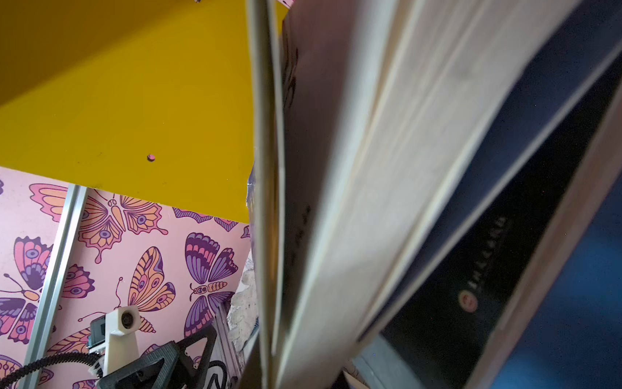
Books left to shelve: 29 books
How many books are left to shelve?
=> There are 29 books left to shelve.
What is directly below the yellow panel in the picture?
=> the butterfly-patterned surface
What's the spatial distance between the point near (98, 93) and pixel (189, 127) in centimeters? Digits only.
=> 6.7
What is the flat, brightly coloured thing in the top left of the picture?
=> a yellow panel
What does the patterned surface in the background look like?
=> It is a pink surface printed with purple and orange butterflies.
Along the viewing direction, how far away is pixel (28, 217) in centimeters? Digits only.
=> 45.2
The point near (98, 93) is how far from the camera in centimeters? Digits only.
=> 17.4
